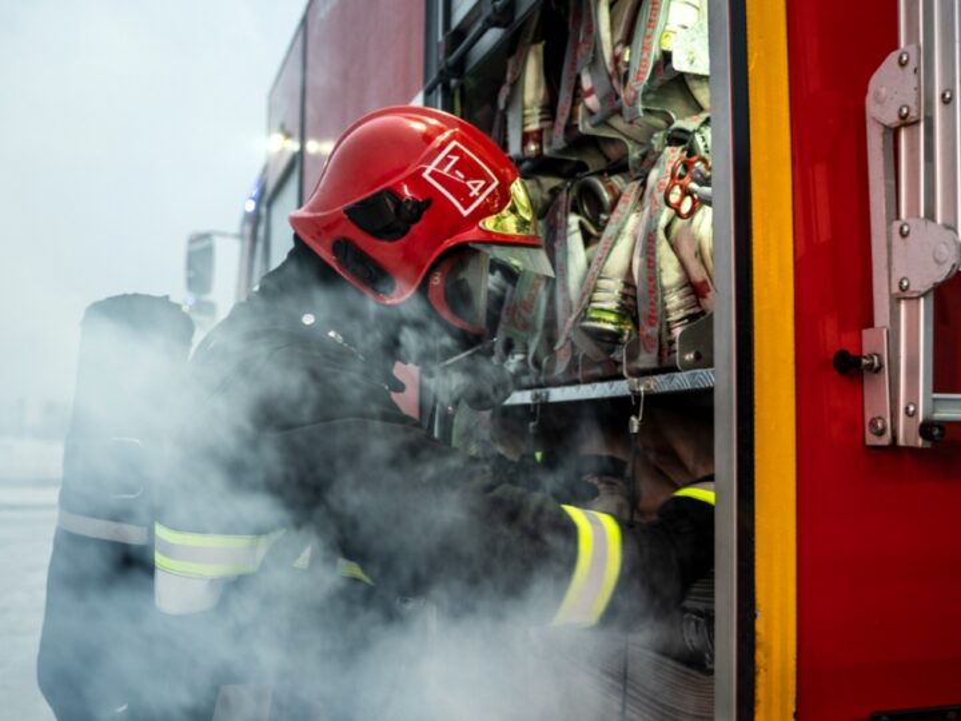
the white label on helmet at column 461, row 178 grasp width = 8cm
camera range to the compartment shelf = 163cm
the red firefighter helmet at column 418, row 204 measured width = 26cm
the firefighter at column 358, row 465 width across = 62cm
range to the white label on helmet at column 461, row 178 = 156cm
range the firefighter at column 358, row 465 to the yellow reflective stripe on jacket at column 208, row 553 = 23cm
